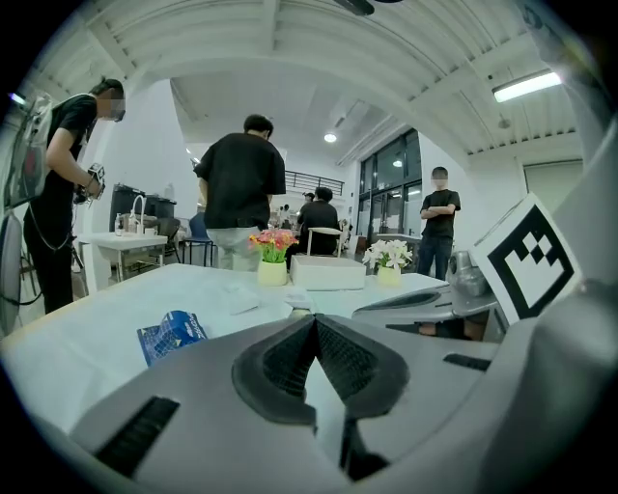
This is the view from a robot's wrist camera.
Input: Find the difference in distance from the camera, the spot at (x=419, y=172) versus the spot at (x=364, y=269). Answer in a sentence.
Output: The camera's distance to the spot at (x=419, y=172) is greater than its distance to the spot at (x=364, y=269) by 2.98 meters.
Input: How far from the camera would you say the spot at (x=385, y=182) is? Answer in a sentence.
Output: From the viewpoint of this photo, the spot at (x=385, y=182) is 4.86 meters away.
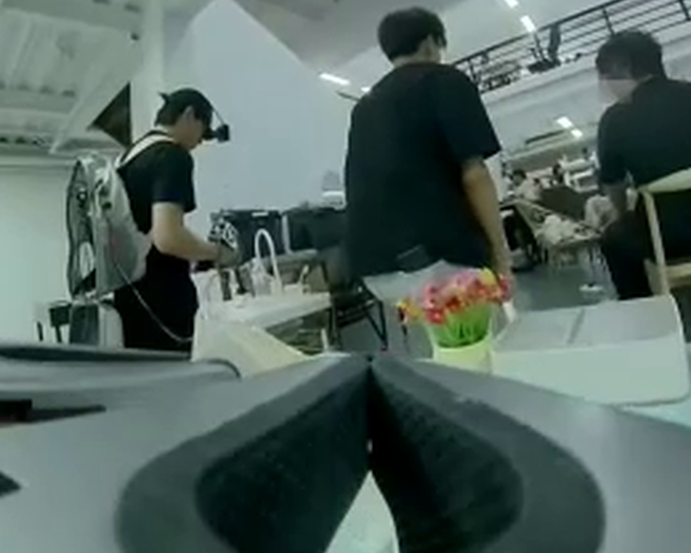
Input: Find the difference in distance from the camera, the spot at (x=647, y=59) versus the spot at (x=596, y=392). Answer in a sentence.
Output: The camera's distance to the spot at (x=647, y=59) is greater than its distance to the spot at (x=596, y=392) by 0.55 meters.
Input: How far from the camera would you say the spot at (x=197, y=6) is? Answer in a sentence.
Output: From the viewpoint of this photo, the spot at (x=197, y=6) is 2.09 meters away.
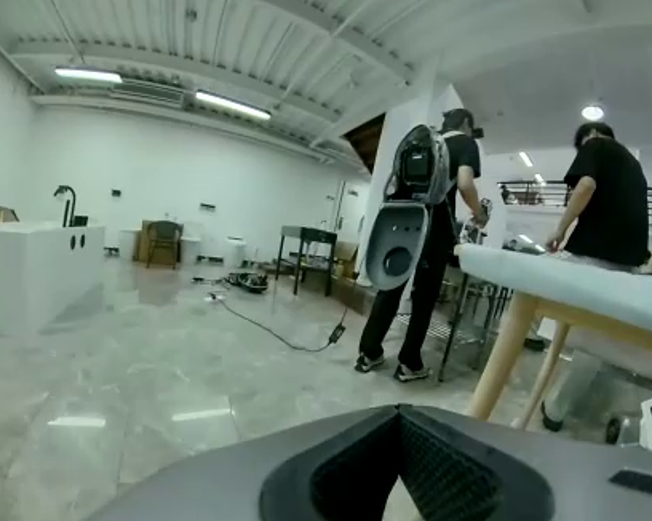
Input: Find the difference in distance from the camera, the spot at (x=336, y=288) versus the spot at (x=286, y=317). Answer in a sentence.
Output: The camera's distance to the spot at (x=336, y=288) is greater than its distance to the spot at (x=286, y=317) by 0.92 meters.
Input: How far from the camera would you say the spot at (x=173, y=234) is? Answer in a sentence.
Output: From the viewpoint of this photo, the spot at (x=173, y=234) is 3.72 meters away.
